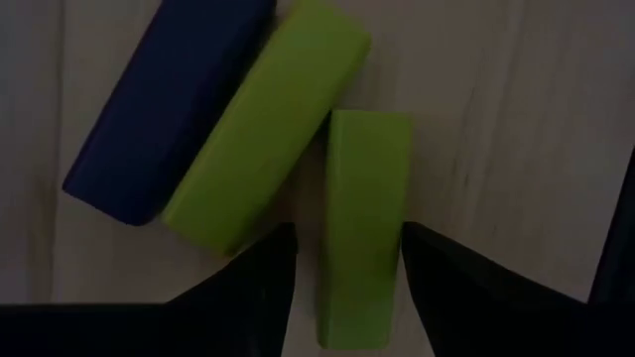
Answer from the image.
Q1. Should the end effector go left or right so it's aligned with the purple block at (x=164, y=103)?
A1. left

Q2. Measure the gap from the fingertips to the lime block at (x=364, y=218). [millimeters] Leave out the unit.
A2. 19

